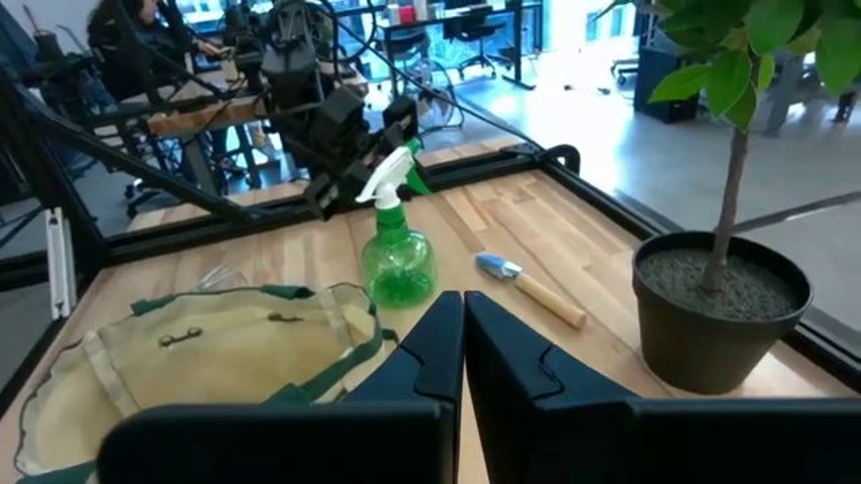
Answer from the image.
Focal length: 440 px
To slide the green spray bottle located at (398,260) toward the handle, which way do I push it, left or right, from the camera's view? right
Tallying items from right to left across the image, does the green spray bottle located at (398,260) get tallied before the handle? no
